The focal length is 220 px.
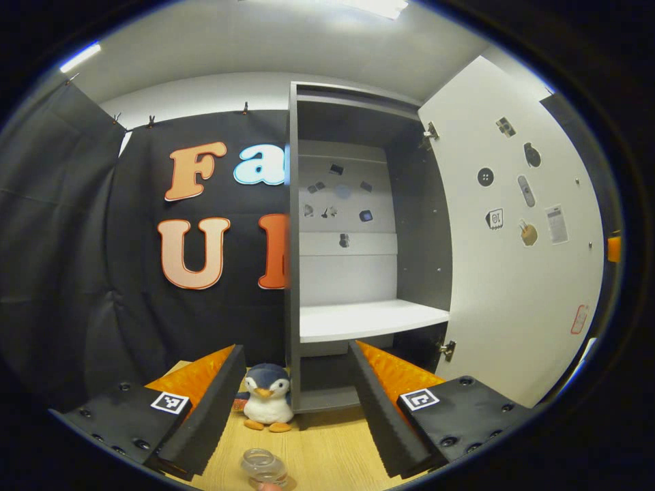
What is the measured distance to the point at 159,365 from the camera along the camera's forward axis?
62.8 centimetres

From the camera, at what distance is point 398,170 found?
0.67 m

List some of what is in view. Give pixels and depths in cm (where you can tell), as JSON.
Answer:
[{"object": "wooden table", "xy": [334, 450]}, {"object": "cabinet", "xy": [361, 226], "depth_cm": 69.6}]

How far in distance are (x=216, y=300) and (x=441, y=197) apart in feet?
2.65

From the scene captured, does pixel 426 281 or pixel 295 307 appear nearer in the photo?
pixel 295 307

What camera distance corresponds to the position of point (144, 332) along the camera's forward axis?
612 mm

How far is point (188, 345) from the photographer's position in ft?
2.18

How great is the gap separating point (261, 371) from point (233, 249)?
19.98 inches

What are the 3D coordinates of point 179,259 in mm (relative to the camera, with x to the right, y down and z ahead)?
(-552, 60, 685)

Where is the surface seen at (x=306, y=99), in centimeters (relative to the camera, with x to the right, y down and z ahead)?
(-3.3, -40.0, 41.7)

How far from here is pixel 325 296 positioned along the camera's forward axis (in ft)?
2.12

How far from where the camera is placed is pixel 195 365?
0.09m

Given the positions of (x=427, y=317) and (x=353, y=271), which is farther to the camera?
(x=353, y=271)

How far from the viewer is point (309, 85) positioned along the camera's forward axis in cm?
41.3

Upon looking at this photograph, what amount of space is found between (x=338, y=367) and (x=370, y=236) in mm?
458

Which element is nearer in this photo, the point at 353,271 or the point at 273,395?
the point at 273,395

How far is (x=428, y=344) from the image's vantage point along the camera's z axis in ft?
1.51

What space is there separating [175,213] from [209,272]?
0.31 metres
